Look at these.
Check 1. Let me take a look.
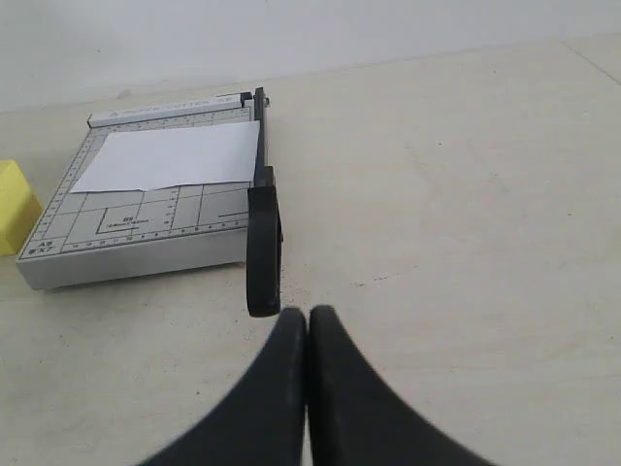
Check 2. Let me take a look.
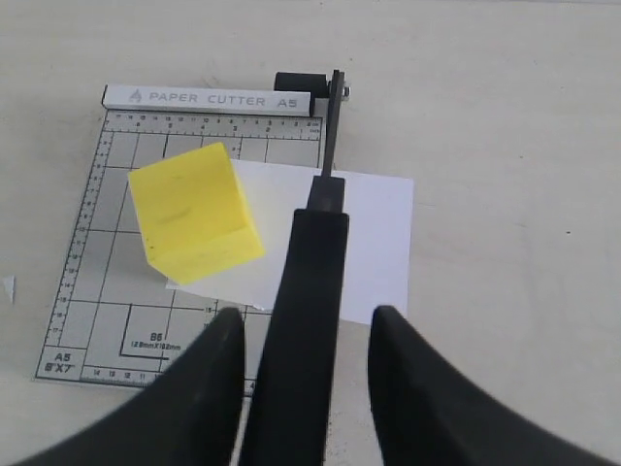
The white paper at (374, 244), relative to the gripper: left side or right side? Right
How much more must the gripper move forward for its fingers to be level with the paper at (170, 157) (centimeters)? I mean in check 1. 33.7 centimeters
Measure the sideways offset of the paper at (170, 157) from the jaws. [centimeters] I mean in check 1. Left 12.6 centimeters
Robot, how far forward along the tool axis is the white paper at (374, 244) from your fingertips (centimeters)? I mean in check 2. 20.0 centimeters
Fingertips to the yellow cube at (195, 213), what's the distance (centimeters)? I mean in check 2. 17.3 centimeters
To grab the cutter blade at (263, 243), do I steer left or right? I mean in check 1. Left
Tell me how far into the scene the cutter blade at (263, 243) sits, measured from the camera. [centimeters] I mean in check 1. 28.8 centimeters
